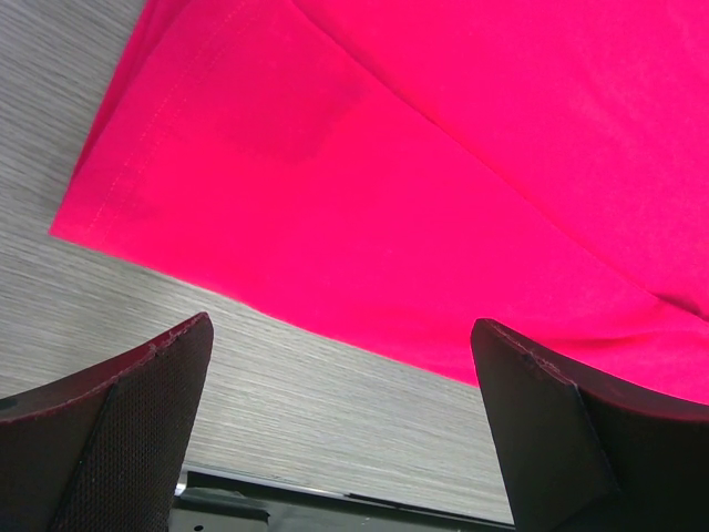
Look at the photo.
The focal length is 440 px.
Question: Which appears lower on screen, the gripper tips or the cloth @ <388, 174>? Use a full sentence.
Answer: The gripper tips are lower in the 2D image.

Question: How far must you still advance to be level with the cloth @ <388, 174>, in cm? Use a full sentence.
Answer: Along where the gripper points, the separation between its tips and the cloth @ <388, 174> is 10.1 cm.

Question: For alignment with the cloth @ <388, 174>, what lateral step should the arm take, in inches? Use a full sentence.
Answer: The lateral shift required before the jaws line up with the cloth @ <388, 174> is 0.8 in to the right.

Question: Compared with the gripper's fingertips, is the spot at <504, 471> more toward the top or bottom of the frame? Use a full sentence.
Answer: The spot at <504, 471> is closer to the bottom edge than the gripper's fingertips.

